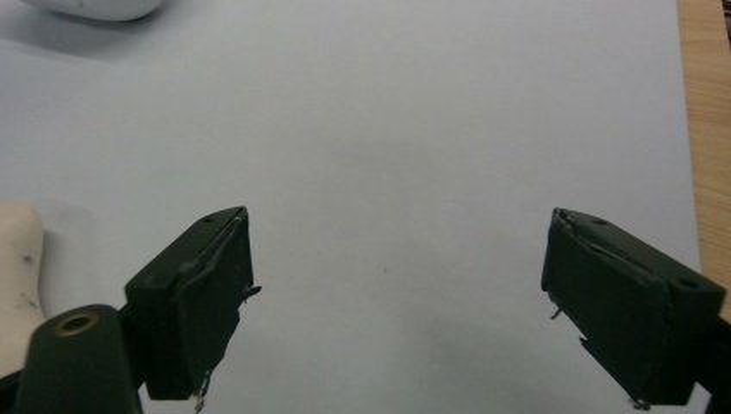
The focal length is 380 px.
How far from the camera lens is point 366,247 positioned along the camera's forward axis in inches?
6.19

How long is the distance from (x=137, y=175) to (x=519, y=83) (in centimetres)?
20.9

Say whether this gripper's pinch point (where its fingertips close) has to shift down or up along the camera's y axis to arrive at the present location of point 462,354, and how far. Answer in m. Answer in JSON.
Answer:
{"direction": "down", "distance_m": 0.046}

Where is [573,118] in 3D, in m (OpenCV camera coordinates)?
(0.107, -0.046, 0.192)

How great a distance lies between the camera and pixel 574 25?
238mm

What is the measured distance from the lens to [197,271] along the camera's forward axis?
0.070 meters

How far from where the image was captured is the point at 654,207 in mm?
161

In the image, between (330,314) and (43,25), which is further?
(43,25)

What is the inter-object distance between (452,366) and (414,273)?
3.7 centimetres

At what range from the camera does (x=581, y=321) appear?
81 millimetres

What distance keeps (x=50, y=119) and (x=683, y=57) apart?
37.1 centimetres

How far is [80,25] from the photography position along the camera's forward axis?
0.869ft

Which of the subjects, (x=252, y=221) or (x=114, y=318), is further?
(x=252, y=221)

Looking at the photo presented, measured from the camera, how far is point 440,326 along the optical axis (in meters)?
0.138

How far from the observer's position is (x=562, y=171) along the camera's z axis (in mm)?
174

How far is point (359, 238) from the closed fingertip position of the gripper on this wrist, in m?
0.049

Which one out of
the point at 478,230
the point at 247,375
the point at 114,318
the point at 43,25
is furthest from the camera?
the point at 43,25

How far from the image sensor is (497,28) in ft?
0.784

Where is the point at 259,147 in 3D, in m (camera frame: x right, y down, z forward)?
(-0.054, -0.030, 0.192)

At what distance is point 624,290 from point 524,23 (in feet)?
0.737

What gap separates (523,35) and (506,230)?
0.145 m

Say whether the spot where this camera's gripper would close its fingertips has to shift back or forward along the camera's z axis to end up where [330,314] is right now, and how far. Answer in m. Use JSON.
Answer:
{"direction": "forward", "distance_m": 0.030}

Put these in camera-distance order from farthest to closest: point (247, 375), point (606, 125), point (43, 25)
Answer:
point (43, 25), point (606, 125), point (247, 375)

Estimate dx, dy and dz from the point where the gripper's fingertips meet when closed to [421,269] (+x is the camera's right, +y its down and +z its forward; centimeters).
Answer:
(1.4, 1.9, 3.8)

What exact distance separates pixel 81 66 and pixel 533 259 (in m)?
0.287

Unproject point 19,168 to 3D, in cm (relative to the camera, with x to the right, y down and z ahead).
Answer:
(-17.9, -2.0, 19.3)
